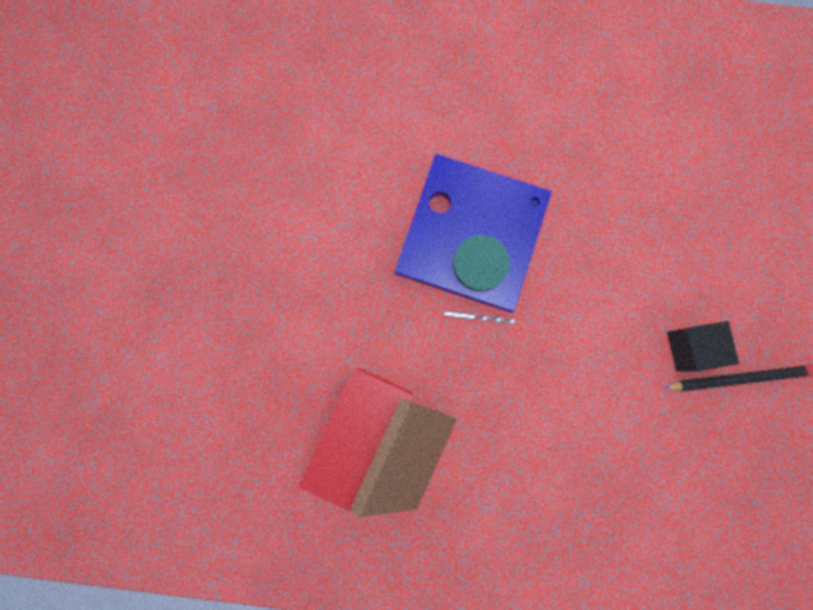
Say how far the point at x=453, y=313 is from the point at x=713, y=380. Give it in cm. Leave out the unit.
24.2
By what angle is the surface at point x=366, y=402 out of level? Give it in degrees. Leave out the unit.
0
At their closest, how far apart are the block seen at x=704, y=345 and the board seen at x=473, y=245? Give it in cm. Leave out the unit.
14.1
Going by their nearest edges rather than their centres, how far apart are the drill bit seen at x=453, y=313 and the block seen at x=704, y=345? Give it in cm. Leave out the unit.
14.2
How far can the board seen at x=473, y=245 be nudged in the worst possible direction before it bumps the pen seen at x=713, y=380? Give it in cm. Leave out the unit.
15.3
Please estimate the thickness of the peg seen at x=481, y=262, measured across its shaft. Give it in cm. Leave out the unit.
5.0
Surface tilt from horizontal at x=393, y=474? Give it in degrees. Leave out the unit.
65
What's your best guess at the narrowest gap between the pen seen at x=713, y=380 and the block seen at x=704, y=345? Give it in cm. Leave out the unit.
0.8
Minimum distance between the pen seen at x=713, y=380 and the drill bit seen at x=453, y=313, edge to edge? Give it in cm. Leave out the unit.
14.8
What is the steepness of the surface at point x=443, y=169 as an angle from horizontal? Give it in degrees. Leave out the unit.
0
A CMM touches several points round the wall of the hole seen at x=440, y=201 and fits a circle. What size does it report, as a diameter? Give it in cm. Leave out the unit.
2.1
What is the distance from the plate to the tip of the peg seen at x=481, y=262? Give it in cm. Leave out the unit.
1.4
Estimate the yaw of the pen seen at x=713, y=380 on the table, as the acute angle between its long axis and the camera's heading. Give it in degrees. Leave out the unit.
82
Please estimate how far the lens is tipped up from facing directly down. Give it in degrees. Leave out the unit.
7
